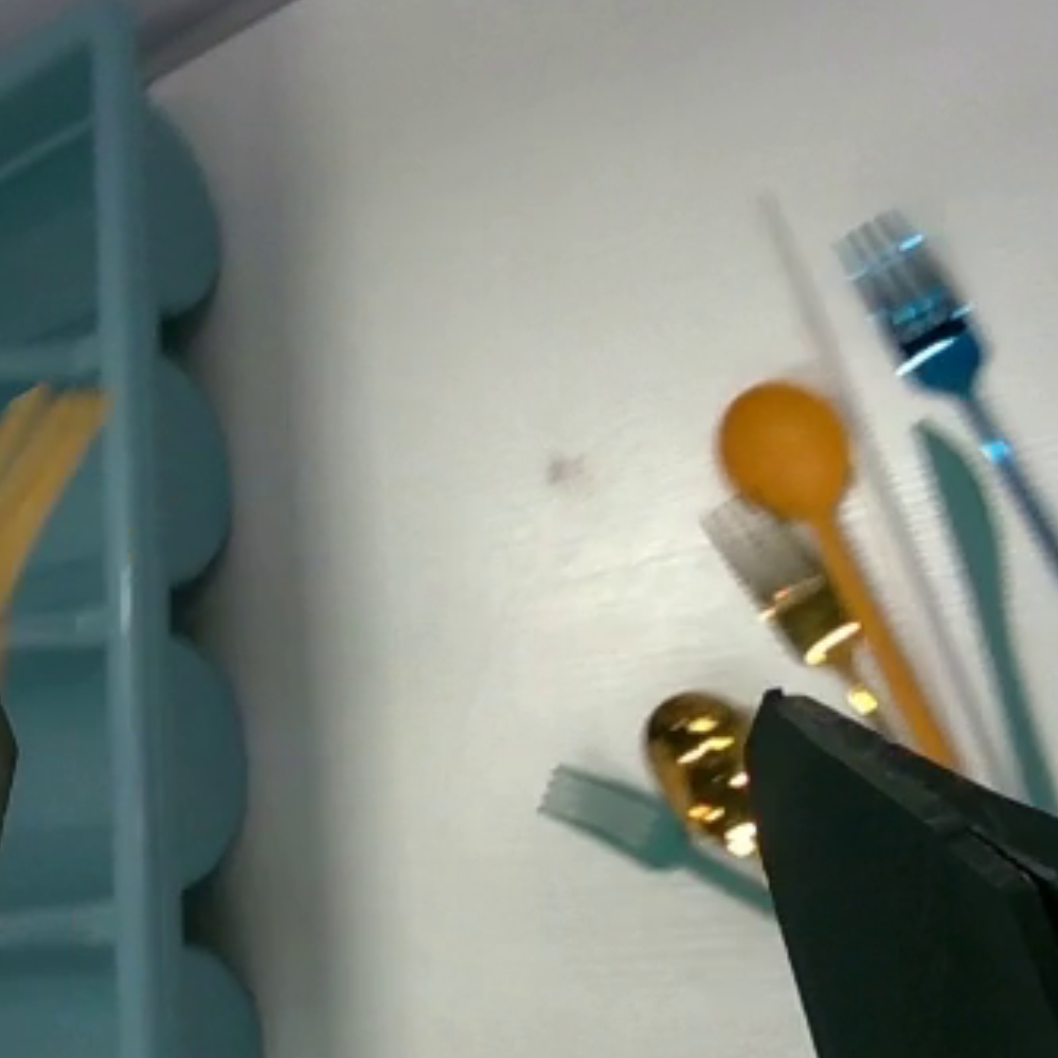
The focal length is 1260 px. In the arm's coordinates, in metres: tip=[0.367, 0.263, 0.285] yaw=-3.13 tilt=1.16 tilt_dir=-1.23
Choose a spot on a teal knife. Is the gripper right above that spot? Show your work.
Teal knife: at (957, 474)
Spot straight below the gripper: (944, 764)
Gap right in the picture ≈ 0.011 m
Gap up in the picture ≈ 0.086 m
Picture right, in the arm's axes = (cos(yaw), sin(yaw)) = (cos(-3.13), sin(-3.13)) = (-1.000, -0.012)
Picture up, in the arm's axes = (-sin(yaw), cos(yaw)) = (0.012, -1.000)
Move = gap right × picture right + gap up × picture up = 0.011 × (-1.000, -0.012) + 0.086 × (0.012, -1.000) = (-0.010, -0.086) m
Goal = tip + move = (0.367, 0.263) + (-0.010, -0.086) = (0.357, 0.177) m
Distance to move = √((-0.010)² + (-0.086)²) = 0.087 m
Lined up (within 0.02 m)? 0.087 ≥ 0.02, so no
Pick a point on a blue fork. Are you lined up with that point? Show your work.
Blue fork: at (900, 281)
Spot straight below the gripper: (944, 764)
Gap right in the picture ≈ 0.001 m
Gap up in the picture ≈ 0.150 m
Picture right, in the arm's axes = (cos(yaw), sin(yaw)) = (cos(-3.13), sin(-3.13)) = (-1.000, -0.012)
Picture up, in the arm's axes = (-sin(yaw), cos(yaw)) = (0.012, -1.000)
Move = gap right × picture right + gap up × picture up = 0.001 × (-1.000, -0.012) + 0.150 × (0.012, -1.000) = (0.001, -0.150) m
Goal = tip + move = (0.367, 0.263) + (0.001, -0.150) = (0.368, 0.113) m
Distance to move = √(0.001² + (-0.150)²) = 0.150 m
Lined up (within 0.02 m)? 0.150 ≥ 0.02, so no
